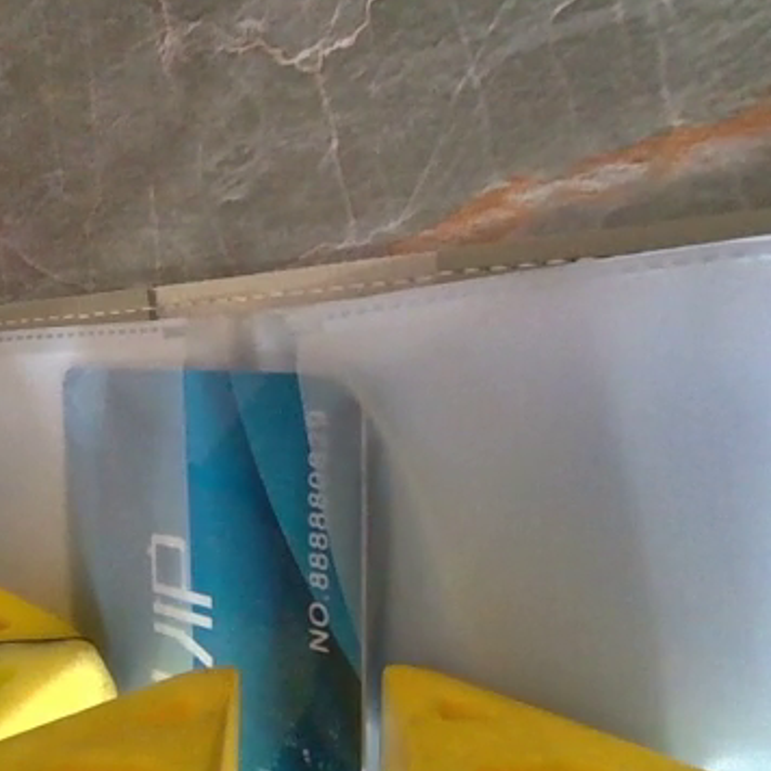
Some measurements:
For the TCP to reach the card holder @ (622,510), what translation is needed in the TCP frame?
right 3.0 cm / up 2.6 cm / forward 0.0 cm

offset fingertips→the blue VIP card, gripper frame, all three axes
left 1.3 cm / up 1.5 cm / forward 2.3 cm

